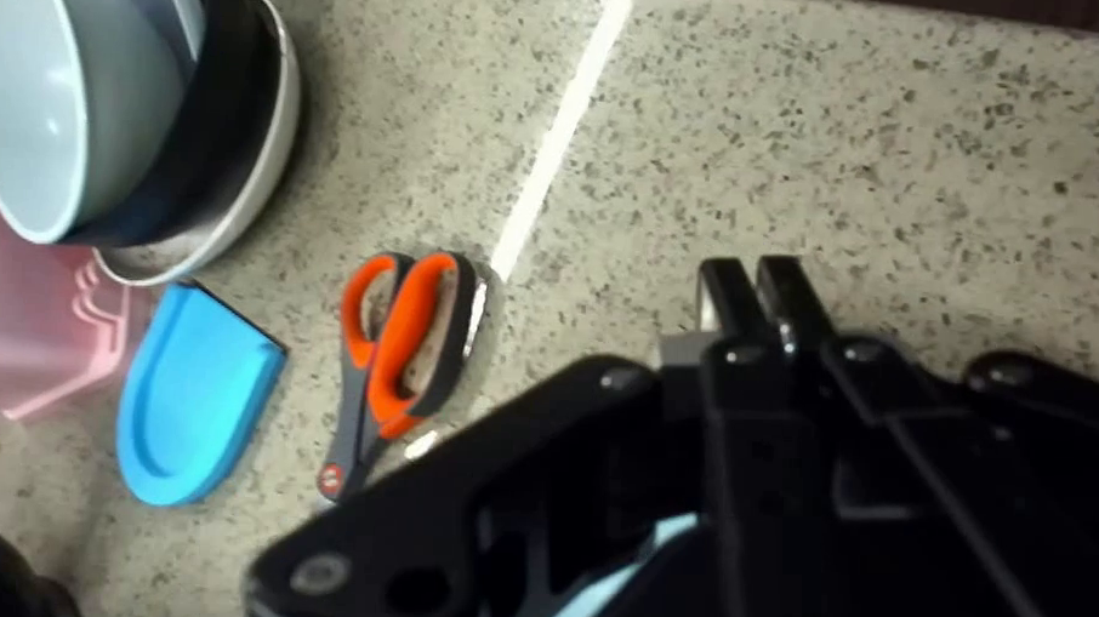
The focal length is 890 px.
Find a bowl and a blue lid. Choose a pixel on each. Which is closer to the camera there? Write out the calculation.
Bowl: at (95, 106), depth ≈ 39.7 cm
Blue lid: at (208, 360), depth ≈ 46.3 cm
Comparison: 39.7 < 46.3
Answer: bowl
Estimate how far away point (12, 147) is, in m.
0.474
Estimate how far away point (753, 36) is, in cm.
33.5
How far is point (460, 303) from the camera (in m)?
0.365
